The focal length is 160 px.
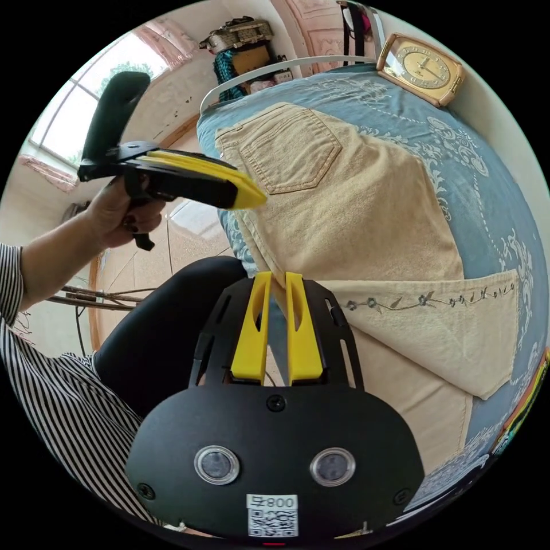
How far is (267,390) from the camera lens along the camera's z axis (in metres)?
0.05

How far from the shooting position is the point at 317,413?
4.2cm

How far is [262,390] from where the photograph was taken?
0.160ft

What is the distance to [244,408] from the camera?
4.3 centimetres

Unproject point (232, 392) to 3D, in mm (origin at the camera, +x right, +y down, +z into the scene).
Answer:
(-16, 39, 47)

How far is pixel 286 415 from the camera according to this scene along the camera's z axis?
0.136 ft

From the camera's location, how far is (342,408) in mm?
43

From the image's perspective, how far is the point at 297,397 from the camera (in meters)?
0.05

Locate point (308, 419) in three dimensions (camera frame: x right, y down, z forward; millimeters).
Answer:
(10, 45, 40)

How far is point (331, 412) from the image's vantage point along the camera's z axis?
0.137 ft

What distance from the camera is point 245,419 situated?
0.130 ft
